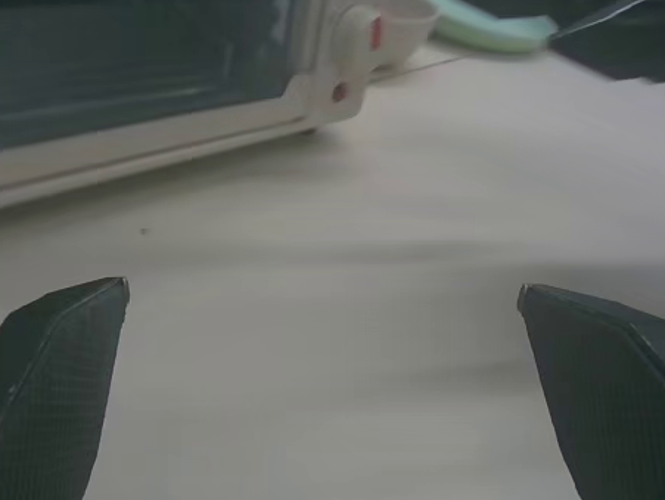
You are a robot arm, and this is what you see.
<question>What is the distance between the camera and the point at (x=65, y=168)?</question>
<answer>249 millimeters.</answer>
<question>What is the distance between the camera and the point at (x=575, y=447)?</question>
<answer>84 millimeters.</answer>
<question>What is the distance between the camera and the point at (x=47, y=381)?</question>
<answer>66 millimeters.</answer>
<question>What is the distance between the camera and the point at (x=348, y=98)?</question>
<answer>353 millimeters.</answer>
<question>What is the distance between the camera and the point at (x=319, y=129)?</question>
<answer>378 millimeters.</answer>
